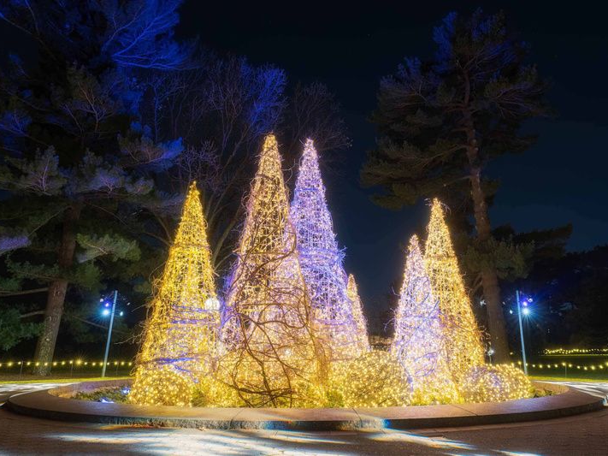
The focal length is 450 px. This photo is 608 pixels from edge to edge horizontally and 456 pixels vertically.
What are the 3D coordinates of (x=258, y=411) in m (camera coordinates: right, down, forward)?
(-0.60, 2.43, 6.07)

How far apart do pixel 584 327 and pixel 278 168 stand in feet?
111

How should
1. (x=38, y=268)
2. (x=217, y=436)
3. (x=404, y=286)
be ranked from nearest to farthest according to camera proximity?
(x=217, y=436) → (x=404, y=286) → (x=38, y=268)

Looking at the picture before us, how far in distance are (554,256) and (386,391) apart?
505 inches

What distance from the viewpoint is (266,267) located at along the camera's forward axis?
291 inches

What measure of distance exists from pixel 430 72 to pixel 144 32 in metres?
11.2

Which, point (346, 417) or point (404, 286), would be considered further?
point (404, 286)

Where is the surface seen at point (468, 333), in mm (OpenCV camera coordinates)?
(3245, 2078, 8881)

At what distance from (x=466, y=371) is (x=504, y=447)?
3988 millimetres

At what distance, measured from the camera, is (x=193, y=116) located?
2044 cm

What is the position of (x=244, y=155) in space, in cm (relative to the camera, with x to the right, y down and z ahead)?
(-270, -334, 2102)

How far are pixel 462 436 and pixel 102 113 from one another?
1527cm

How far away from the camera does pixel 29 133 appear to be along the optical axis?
16051 millimetres

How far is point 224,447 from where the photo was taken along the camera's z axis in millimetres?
4544

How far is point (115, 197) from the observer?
53.4ft

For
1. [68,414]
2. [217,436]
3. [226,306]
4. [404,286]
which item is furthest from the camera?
[404,286]

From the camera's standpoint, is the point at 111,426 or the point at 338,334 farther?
the point at 338,334

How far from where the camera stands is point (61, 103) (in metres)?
15.6

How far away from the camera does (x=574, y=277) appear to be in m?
39.8

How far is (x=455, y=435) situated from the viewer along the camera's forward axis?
209 inches

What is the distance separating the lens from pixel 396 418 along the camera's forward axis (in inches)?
220

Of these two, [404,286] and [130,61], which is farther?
[130,61]

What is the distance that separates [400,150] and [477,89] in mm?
4280
